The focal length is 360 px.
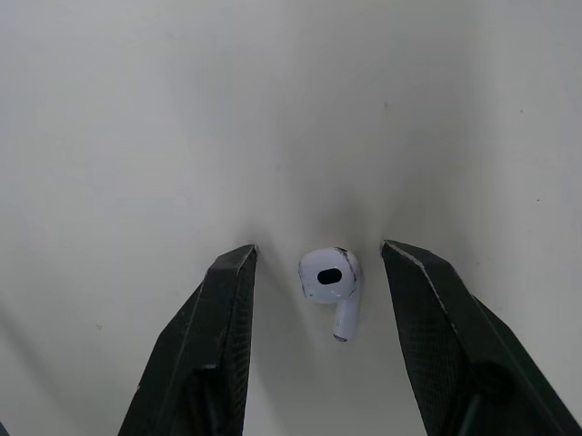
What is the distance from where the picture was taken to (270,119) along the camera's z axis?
90 millimetres

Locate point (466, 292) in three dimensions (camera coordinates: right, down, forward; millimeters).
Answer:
(34, 14, 68)

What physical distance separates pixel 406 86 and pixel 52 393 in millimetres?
159

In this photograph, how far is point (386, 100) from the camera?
0.286ft

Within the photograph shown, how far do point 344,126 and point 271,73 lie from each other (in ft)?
0.073

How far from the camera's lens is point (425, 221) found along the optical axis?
9.8 cm

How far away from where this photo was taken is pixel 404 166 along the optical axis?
9.3 cm

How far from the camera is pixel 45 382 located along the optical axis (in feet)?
0.425

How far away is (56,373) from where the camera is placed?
0.418 ft

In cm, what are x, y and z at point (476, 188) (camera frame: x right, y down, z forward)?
(4.9, -0.9, 9.4)

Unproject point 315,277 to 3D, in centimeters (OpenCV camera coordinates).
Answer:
(0.6, 1.6, 9.7)

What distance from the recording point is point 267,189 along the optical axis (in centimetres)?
9.7

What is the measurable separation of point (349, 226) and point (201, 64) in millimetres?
56

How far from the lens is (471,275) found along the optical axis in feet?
0.340

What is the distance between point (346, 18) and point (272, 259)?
65 mm

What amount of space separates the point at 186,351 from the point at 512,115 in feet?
0.301

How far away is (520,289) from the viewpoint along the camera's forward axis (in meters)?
0.105

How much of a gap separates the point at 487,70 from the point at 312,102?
4.2cm
